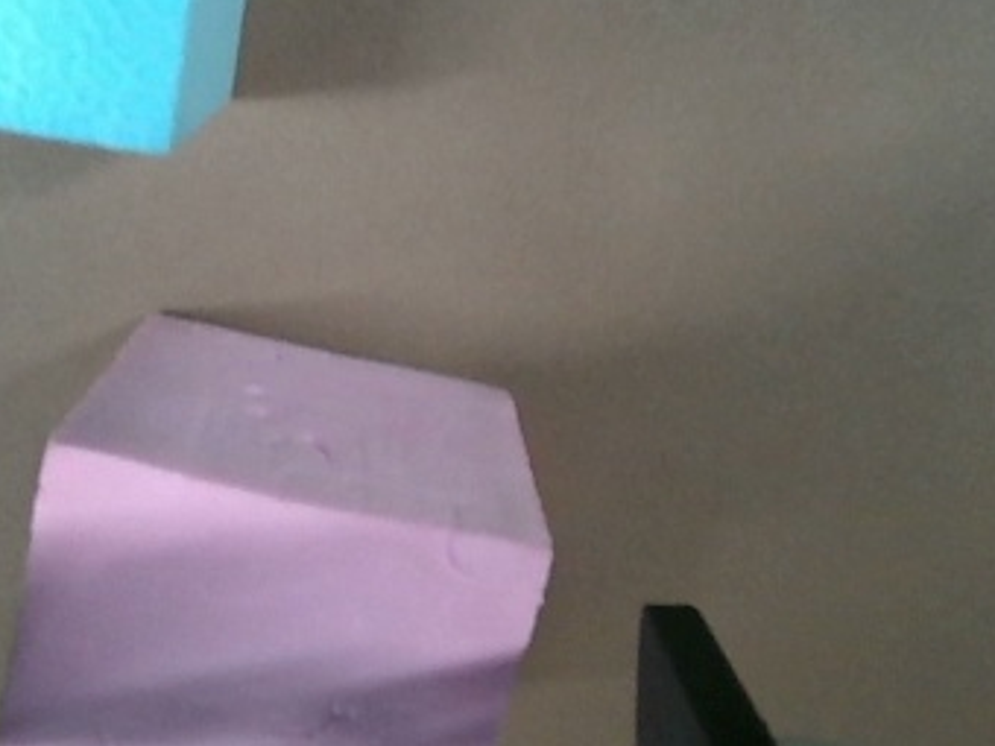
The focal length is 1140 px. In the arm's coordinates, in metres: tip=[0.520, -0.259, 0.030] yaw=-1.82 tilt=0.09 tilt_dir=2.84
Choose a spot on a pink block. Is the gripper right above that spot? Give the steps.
Pink block: at (264, 645)
Going straight down, the gripper lands at: (306, 660)
Offset right in the picture ≈ -0.003 m
Offset up in the picture ≈ 0.015 m
Picture right, in the arm's axes = (cos(yaw), sin(yaw)) = (cos(-1.82), sin(-1.82)) = (-0.247, -0.969)
Picture up, in the arm's axes = (-sin(yaw), cos(yaw)) = (0.969, -0.247)
Move = offset right · picture right + offset up · picture up = -0.003 · (-0.247, -0.969) + 0.015 · (0.969, -0.247) = (0.015, -0.001) m
New position = tip + move = (0.520, -0.259) + (0.015, -0.001) = (0.535, -0.260) m
Length of the move = √(0.015² + (-0.001)²) = 0.015 m
Lined up (within 0.02 m)? 0.015 < 0.02, so yes
